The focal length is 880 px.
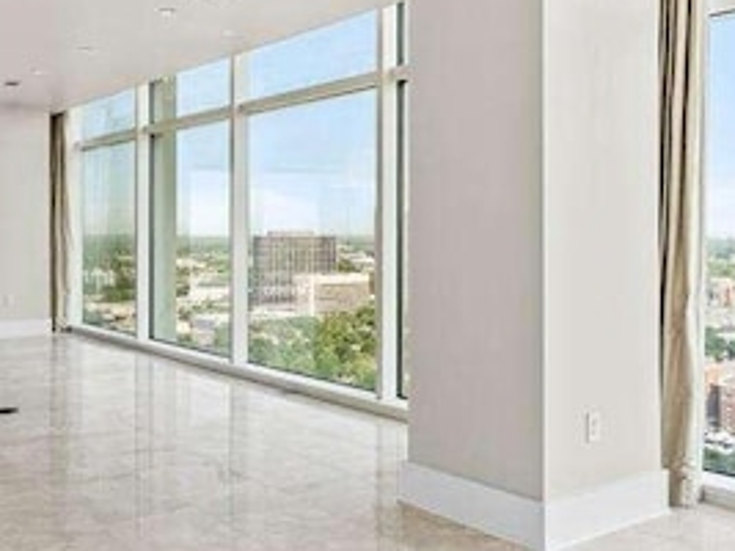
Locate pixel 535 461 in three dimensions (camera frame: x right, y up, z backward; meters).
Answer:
(0.72, -0.79, -3.90)

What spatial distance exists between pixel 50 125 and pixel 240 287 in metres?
4.90

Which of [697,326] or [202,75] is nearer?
[697,326]

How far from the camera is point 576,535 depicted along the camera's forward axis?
399 cm

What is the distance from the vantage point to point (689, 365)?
447 centimetres

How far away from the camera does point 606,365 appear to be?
163 inches

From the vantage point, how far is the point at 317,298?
7324 millimetres

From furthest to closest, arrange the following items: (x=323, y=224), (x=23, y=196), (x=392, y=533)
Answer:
(x=23, y=196) → (x=323, y=224) → (x=392, y=533)

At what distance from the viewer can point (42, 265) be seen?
11.3m

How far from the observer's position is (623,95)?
419 cm

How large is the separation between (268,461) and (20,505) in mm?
1455

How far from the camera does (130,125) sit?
10.3 metres

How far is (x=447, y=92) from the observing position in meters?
4.24

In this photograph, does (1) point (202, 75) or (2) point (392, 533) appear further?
(1) point (202, 75)

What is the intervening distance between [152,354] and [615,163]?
6.55 meters

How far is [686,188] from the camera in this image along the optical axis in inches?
173

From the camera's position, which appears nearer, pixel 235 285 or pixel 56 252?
pixel 235 285

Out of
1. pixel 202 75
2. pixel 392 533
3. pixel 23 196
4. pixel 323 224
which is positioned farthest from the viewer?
pixel 23 196

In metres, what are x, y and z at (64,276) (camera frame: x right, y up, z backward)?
(-4.01, 0.00, -11.50)

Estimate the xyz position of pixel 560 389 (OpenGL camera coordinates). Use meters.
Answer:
(0.84, -0.49, -3.93)

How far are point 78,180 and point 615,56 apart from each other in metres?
9.01

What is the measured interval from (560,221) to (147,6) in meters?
3.76

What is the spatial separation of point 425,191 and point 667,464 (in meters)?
1.82
